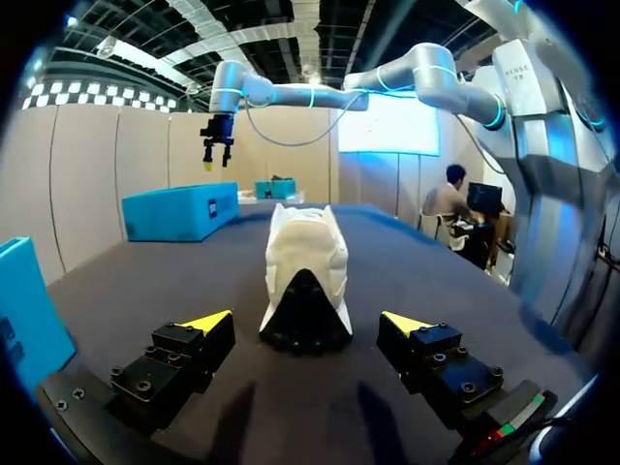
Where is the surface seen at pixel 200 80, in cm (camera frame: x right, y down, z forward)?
(-295.0, -427.8, 378.2)

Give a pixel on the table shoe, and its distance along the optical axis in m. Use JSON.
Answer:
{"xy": [304, 252], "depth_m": 0.160}

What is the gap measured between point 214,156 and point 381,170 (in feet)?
7.178

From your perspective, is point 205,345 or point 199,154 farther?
point 199,154

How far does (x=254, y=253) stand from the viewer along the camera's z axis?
16.43 inches

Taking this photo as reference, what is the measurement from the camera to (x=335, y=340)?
17.6 centimetres

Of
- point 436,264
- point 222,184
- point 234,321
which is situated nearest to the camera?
point 234,321

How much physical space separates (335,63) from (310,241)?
576.1 centimetres

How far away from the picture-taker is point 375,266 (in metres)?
0.357

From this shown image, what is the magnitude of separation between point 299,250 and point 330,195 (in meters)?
2.343

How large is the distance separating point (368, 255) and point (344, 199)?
6.766 ft

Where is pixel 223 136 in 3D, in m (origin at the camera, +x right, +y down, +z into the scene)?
(-0.271, -0.324, 0.558)

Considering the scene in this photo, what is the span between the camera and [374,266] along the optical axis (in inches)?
14.05

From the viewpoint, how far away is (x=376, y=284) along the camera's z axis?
0.298 meters

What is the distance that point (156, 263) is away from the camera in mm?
343

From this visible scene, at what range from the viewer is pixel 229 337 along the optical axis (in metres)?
0.106

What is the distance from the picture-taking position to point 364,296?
26.5cm

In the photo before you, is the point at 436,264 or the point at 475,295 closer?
the point at 475,295
